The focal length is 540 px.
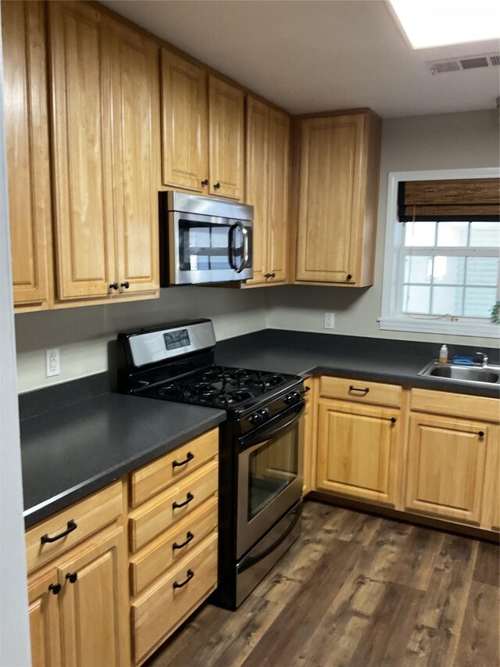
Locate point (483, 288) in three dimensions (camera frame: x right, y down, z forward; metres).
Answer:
(1.43, -0.28, 3.32)

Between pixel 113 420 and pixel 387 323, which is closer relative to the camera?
pixel 113 420

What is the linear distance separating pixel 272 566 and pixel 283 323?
5.83 feet

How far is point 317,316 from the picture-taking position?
149 inches

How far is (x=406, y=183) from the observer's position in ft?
11.1

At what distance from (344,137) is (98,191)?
1814 mm

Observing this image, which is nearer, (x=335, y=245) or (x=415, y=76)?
(x=415, y=76)

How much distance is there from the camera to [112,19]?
1945mm

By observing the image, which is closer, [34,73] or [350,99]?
[34,73]

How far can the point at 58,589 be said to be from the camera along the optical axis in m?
1.51

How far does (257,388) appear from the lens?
8.52 ft

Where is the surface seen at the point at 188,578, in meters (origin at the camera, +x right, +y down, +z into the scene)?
(-0.24, 0.95, 2.11)

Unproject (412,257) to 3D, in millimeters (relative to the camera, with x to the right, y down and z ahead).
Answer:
(1048, -488, 3498)

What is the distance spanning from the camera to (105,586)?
1695 millimetres

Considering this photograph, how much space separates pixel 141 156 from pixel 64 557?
1.45m

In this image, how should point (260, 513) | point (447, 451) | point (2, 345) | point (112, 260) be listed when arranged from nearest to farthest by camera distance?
1. point (2, 345)
2. point (112, 260)
3. point (260, 513)
4. point (447, 451)

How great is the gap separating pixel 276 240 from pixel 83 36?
1680 mm

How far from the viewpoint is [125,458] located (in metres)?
1.72

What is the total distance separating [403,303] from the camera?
355 cm

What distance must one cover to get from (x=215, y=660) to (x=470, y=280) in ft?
8.29

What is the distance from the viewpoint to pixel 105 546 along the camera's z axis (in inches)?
66.4

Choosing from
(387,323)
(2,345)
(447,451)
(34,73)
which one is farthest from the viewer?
(387,323)

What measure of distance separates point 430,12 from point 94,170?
1.31 metres
